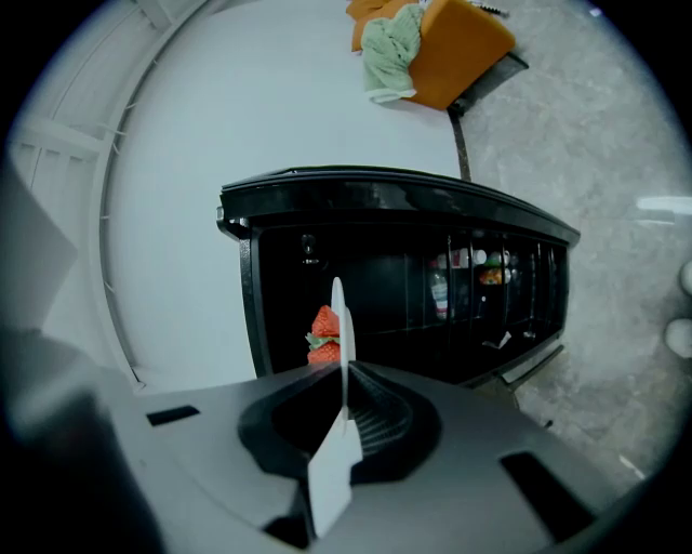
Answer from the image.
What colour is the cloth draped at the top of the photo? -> Pale green
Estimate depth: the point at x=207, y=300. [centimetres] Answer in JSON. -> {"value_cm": 69.7}
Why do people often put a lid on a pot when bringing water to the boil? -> The lid traps heat and steam, so the water boils faster.
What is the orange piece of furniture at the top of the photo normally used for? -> It is normally used for sitting on.
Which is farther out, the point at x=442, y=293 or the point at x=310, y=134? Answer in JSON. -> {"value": "point at x=310, y=134"}
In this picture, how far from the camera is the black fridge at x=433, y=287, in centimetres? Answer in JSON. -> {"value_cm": 56.2}
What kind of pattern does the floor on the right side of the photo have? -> It has a mottled, cloudy pattern.
